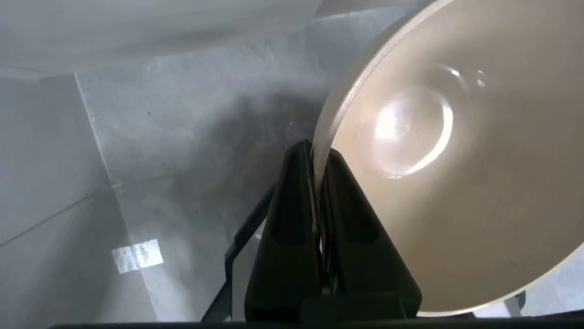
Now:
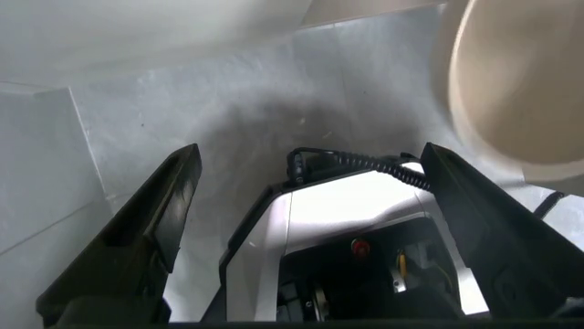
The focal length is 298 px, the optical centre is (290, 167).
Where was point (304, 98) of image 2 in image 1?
[315, 90]
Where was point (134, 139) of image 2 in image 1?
[140, 127]
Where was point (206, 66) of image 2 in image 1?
[215, 54]
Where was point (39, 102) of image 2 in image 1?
[44, 88]
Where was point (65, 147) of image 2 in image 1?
[70, 134]
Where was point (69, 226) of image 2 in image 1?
[74, 214]
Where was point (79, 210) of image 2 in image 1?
[84, 199]
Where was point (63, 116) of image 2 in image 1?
[68, 102]
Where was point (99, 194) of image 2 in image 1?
[105, 182]
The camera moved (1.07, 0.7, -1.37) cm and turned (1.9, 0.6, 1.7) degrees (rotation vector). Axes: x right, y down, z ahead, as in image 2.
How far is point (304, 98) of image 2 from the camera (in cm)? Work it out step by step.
Same point in image 1: (315, 90)
Lens distortion: small
With the camera's turn undone = (315, 90) rotated by (-1.9, -0.6, -1.7) degrees = (310, 100)
Shift in x = 310 - 304 = 6 px, too small to triangulate
Depth by eye ≈ 65.8 cm
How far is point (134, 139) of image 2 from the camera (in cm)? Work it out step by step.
Same point in image 1: (140, 127)
Lens distortion: small
With the camera's turn undone = (140, 127) rotated by (-1.9, -0.6, -1.7) degrees = (136, 141)
Shift in x = 136 - 134 = 2 px, too small to triangulate
Depth by eye ≈ 62.3 cm
